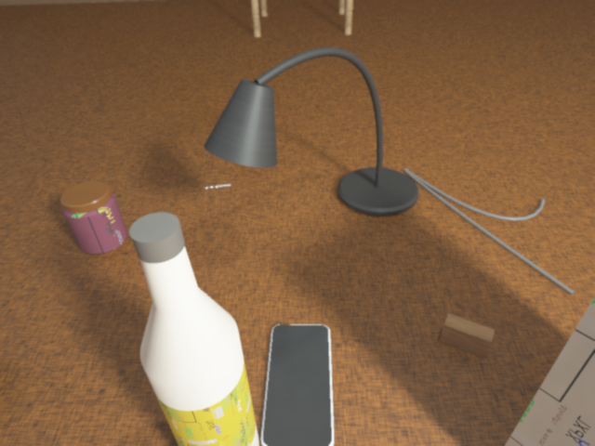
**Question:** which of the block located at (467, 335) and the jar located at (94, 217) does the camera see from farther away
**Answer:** The jar, by depth.

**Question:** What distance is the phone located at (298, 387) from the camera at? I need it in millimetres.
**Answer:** Somewhere near 485 mm.

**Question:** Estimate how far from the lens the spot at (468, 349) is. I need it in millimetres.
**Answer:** The spot at (468, 349) sits about 523 mm away.

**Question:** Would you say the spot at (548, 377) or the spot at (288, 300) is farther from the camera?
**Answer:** It would be the spot at (288, 300).

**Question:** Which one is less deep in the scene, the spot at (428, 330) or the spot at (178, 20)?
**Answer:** The spot at (428, 330), it seems.

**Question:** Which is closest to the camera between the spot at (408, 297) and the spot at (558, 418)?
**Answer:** The spot at (558, 418) is in front.

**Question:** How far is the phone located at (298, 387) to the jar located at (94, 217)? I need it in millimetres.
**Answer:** My estimate is 407 mm.

